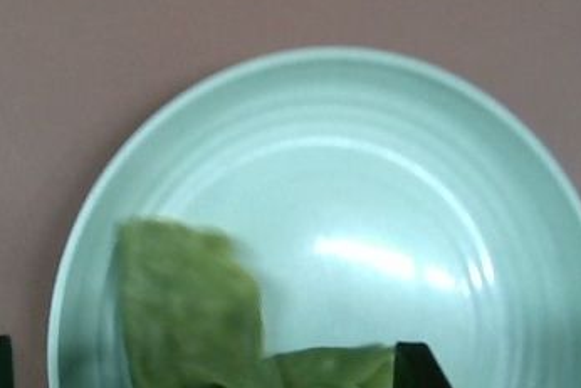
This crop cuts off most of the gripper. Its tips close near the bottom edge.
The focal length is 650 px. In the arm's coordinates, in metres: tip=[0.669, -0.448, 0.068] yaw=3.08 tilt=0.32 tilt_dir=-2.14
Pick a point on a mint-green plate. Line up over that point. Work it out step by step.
Mint-green plate: pixel (387, 202)
Spot straight below the gripper: (191, 347)
Offset right in the picture ≈ 0.076 m
Offset up in the picture ≈ 0.048 m
Picture right, in the arm's axes = (cos(yaw), sin(yaw)) = (cos(3.08), sin(3.08)) = (-0.998, 0.062)
Picture up, in the arm's axes = (-sin(yaw), cos(yaw)) = (-0.062, -0.998)
Move = offset right · picture right + offset up · picture up = 0.076 · (-0.998, 0.062) + 0.048 · (-0.062, -0.998) = (-0.079, -0.043) m
Goal = tip + move = (0.669, -0.448) + (-0.079, -0.043) = (0.590, -0.491) m
Distance to move = √((-0.079)² + (-0.043)²) = 0.090 m
Lined up already (within 0.02 m)? 0.090 ≥ 0.02, so no
